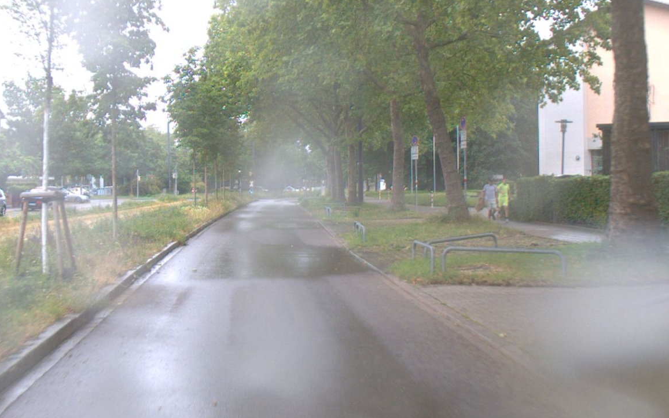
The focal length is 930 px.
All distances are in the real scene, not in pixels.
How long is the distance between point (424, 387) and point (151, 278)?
870 centimetres

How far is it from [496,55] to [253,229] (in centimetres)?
982

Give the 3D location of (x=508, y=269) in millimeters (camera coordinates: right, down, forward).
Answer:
(2710, 897, 14840)

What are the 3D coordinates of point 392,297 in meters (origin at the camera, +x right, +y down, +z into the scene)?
(0.81, 1.18, 13.23)

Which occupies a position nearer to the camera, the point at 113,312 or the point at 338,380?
the point at 338,380

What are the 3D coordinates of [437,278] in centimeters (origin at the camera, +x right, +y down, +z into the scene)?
(160, 103, 1474)

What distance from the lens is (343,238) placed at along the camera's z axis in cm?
2697

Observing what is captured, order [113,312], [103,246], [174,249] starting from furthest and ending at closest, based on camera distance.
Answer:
[174,249], [103,246], [113,312]

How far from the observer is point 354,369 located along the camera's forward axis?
7.98 metres

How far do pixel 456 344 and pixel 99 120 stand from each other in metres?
13.0

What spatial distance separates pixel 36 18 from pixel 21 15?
88 cm

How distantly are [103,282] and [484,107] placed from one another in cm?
2268

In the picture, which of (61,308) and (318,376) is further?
(61,308)

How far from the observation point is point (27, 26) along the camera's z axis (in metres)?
12.5

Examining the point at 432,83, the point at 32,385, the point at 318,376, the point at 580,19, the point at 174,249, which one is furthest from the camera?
the point at 432,83

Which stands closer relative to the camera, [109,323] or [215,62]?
[109,323]

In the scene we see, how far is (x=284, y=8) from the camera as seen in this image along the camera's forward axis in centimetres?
2773

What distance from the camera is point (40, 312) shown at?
9.59 m

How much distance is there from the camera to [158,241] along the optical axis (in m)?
21.4

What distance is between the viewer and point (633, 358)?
748 cm

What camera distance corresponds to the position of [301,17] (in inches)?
1013

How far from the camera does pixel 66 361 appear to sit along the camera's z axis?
806 cm

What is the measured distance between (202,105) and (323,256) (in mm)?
20550
